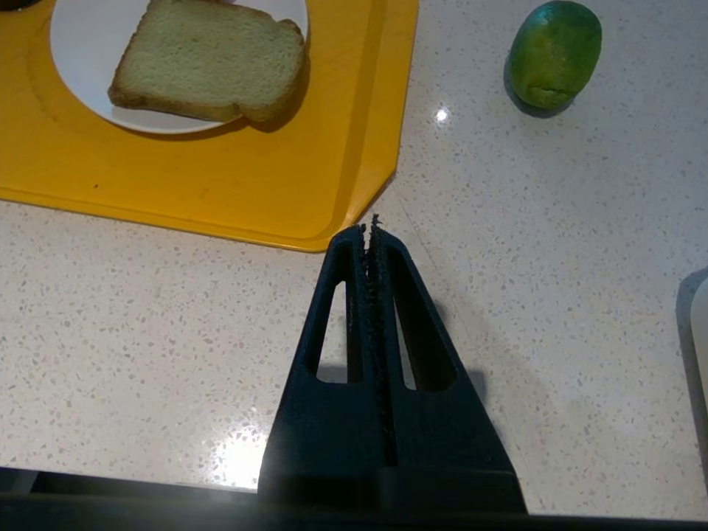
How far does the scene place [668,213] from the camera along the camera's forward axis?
0.378 meters

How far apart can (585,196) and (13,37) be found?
0.470 meters

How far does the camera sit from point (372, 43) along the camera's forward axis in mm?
373

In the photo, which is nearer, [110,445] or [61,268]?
[110,445]

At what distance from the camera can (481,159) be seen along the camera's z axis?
1.235ft

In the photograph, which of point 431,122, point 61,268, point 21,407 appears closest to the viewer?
point 21,407

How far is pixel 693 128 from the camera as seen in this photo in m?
0.402

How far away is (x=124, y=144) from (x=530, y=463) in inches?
14.34

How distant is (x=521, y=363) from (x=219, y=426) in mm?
209

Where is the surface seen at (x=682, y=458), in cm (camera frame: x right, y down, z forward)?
(21.8, 12.8, 32.9)

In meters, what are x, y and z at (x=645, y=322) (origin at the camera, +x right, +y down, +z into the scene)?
(0.207, 0.041, 0.352)

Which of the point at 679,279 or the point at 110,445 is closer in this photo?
the point at 110,445

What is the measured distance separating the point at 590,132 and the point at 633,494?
0.266m

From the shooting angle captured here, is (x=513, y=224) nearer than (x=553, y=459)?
No

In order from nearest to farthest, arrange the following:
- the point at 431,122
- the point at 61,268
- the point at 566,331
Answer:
the point at 61,268 → the point at 566,331 → the point at 431,122

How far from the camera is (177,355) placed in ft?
1.024

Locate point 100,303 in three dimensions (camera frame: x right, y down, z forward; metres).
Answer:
(-0.175, 0.026, 0.315)

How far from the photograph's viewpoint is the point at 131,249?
1.072ft

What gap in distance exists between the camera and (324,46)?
388 mm

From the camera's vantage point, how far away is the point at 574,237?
1.197ft

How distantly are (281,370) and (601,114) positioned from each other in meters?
0.325

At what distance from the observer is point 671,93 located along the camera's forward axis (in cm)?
41.0

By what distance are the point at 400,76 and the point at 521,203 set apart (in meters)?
0.131
